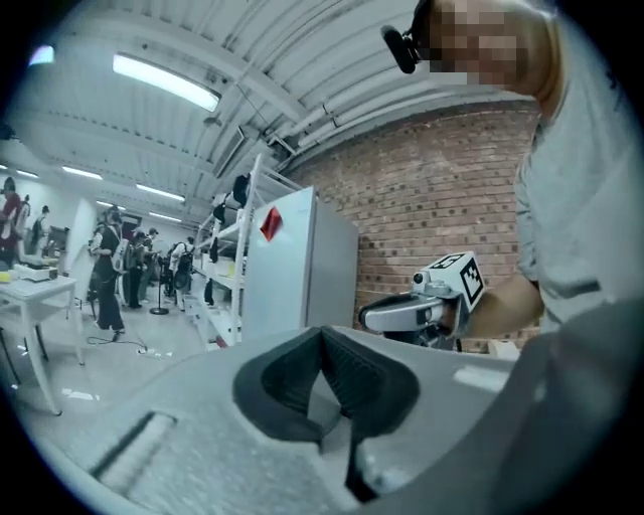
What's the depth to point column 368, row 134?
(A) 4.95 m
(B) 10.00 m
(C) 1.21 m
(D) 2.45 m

C

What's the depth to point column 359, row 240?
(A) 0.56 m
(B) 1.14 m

B

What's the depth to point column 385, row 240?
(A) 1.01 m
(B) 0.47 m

A

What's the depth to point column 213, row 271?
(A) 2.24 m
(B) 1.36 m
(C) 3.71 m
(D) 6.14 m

B

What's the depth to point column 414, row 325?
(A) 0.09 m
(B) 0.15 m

B

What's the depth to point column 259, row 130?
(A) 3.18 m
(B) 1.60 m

B

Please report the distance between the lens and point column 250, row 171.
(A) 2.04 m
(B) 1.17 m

A

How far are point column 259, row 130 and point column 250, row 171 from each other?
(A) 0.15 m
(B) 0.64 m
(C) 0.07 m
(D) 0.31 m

B

